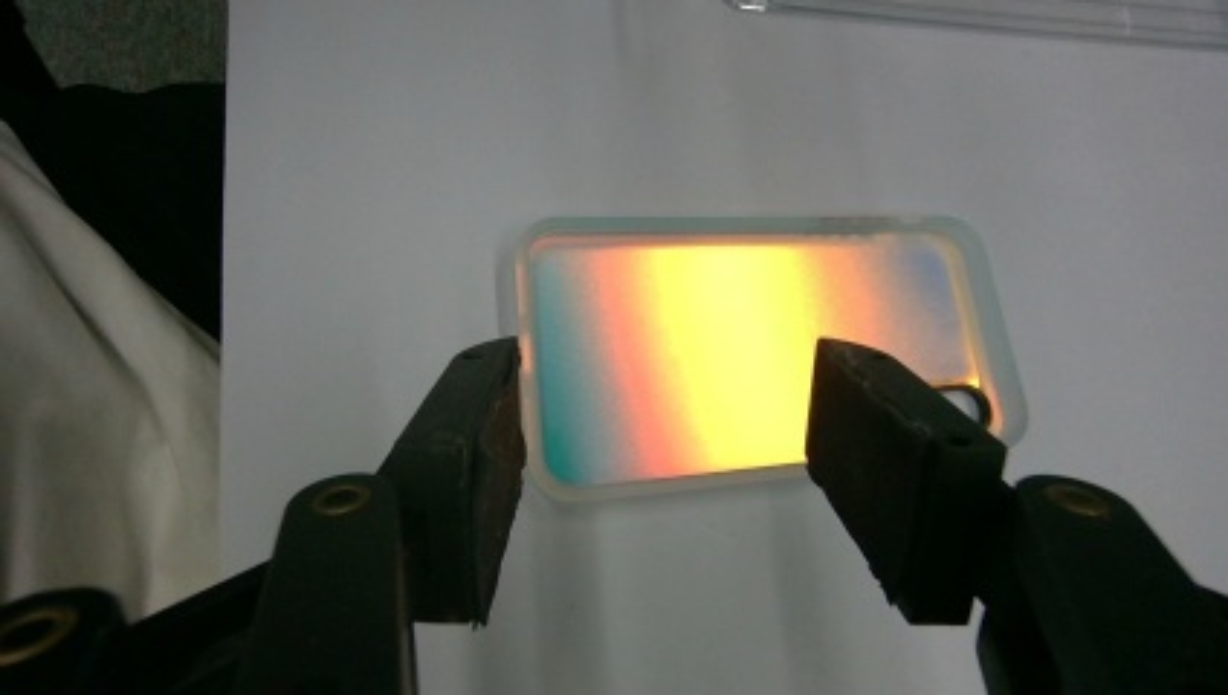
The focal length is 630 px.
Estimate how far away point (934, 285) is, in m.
0.198
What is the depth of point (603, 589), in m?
0.158
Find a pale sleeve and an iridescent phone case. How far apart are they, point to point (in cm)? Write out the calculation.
Pale sleeve: pixel (91, 435), depth ≈ 20.0 cm
Iridescent phone case: pixel (739, 348), depth ≈ 18.0 cm
Gap across the image ≈ 20.5 cm
Depth gap = 20.0 − 18.0 = 2.0 cm
Straight-line distance = √(gap across the image² + depth gap²) = √(20.5² + 2.0²) = 20.6 cm
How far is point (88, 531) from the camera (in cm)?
19.4
